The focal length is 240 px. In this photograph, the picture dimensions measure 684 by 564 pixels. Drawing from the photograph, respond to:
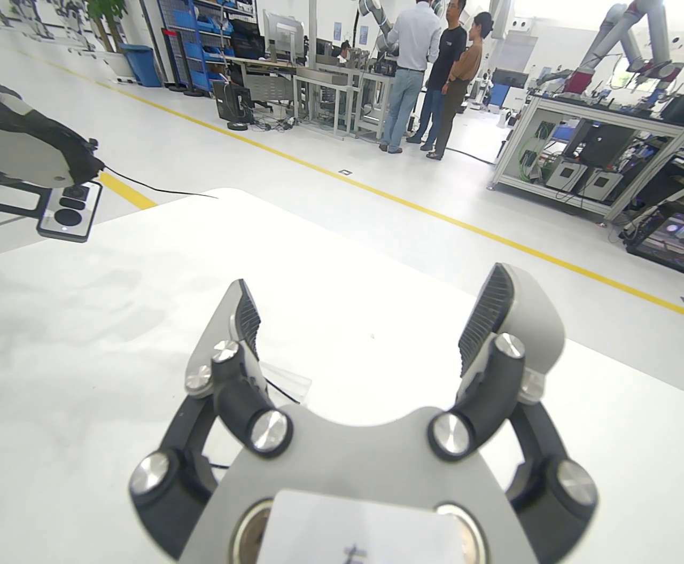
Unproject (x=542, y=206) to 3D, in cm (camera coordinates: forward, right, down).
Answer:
(270.3, 204.7, -65.4)

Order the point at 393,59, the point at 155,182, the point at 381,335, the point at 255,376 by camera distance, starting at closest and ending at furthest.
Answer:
the point at 255,376, the point at 381,335, the point at 155,182, the point at 393,59

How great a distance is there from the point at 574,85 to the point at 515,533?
3.664 metres

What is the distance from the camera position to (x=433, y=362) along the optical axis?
0.326 m

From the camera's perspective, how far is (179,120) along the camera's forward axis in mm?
3079

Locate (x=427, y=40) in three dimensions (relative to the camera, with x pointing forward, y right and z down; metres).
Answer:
(2.701, 0.732, -2.530)

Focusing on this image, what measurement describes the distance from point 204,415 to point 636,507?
0.414m

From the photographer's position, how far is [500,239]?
204.5 cm

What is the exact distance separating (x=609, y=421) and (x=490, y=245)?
6.018 feet

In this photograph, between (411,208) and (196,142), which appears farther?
(196,142)

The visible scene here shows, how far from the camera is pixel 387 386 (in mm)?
293

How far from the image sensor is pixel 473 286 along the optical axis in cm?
154.8

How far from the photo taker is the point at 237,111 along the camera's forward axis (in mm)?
3214

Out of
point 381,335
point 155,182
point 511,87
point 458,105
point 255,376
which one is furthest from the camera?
point 511,87

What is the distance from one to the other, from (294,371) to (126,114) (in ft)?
14.244

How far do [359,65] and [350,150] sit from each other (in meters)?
1.675

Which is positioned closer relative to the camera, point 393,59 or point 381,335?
point 381,335

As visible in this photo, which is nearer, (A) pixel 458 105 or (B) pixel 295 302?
(B) pixel 295 302

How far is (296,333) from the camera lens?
0.331m

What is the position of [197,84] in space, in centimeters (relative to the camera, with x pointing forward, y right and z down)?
(390.5, -269.7, -293.9)

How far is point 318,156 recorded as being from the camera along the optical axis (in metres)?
2.923

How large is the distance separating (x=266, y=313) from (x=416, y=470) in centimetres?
33.4

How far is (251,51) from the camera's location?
3.525 meters
